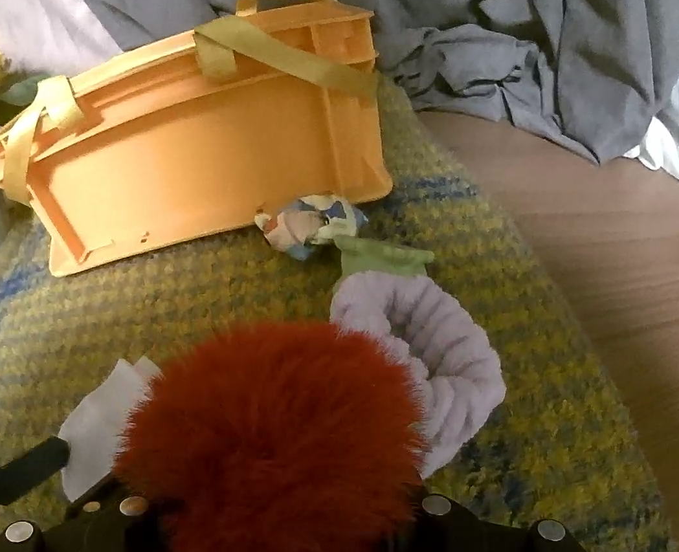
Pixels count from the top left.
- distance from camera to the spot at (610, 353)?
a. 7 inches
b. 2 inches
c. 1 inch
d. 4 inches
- a.
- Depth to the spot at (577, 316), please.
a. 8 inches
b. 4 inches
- a.
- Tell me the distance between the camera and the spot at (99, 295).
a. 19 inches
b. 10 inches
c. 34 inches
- b.
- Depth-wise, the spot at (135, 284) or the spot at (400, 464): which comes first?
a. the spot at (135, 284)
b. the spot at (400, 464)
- b.
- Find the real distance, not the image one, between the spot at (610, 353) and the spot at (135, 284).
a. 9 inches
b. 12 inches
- b.
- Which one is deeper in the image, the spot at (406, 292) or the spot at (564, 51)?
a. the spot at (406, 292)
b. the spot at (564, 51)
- b.
